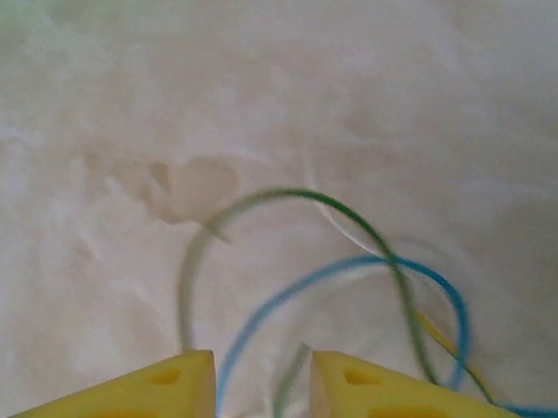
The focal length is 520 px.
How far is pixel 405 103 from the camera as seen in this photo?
0.149 meters

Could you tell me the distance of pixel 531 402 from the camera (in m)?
0.128

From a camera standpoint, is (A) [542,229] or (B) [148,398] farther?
(A) [542,229]

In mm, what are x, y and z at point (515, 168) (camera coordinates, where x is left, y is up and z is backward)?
(-61, 10, -134)

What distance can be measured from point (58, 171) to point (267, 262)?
0.351 ft

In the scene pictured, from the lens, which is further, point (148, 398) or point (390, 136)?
point (390, 136)

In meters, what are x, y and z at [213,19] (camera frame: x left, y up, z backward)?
(0.024, 0.069, -0.185)

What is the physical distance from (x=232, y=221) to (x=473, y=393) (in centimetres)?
8.6

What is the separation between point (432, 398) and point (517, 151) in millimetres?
84

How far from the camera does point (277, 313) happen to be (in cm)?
16.1

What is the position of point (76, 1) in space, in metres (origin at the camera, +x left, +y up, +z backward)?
(0.090, 0.092, -0.221)

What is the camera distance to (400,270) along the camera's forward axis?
145 millimetres

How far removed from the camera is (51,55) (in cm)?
22.5

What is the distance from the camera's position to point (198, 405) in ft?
0.244

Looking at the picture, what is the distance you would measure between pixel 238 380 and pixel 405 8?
125 millimetres

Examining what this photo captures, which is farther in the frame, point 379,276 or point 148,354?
point 148,354

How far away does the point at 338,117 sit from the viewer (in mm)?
158

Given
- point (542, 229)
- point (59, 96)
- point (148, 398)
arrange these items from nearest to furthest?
1. point (148, 398)
2. point (542, 229)
3. point (59, 96)

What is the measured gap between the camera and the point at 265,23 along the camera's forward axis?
0.571 feet

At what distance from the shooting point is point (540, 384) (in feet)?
0.418

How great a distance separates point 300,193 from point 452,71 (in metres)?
0.056

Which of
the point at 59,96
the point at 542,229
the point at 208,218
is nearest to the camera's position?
the point at 542,229

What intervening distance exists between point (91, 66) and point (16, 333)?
4.58 inches
